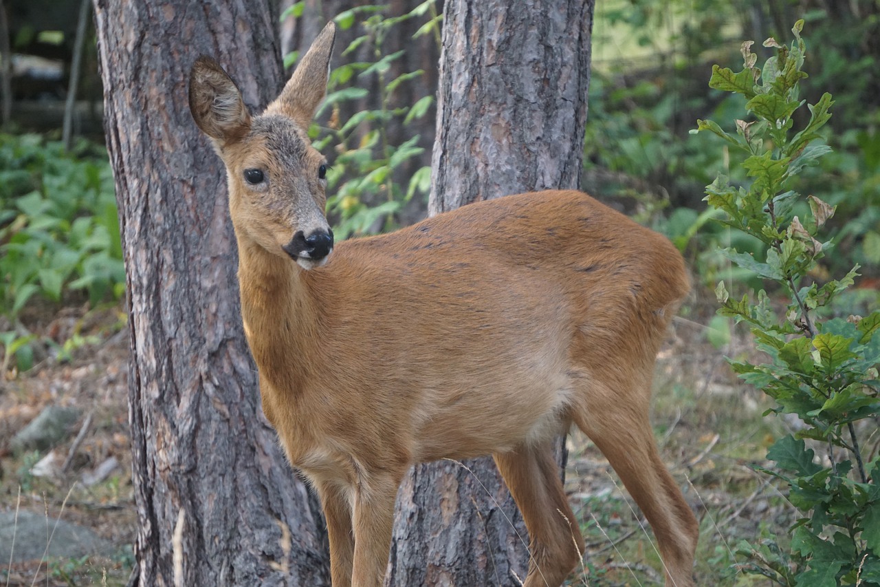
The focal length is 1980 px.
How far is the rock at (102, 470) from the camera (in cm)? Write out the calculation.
Opposite edges: (82, 484), (118, 460)
Real size ≈ 30.3 cm
Apparent size = √((118 - 82)² + (484 - 460)²) = 43 px
Depth = focal length × real size / apparent size = 1980 × 30.3 / 43 = 1395.2 cm
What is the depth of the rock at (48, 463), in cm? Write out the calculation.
Opposite edges: (33, 475), (57, 454)
Real size ≈ 22.5 cm
Apparent size = √((57 - 33)² + (475 - 454)²) = 32 px
Depth = focal length × real size / apparent size = 1980 × 22.5 / 32 = 1392.2 cm
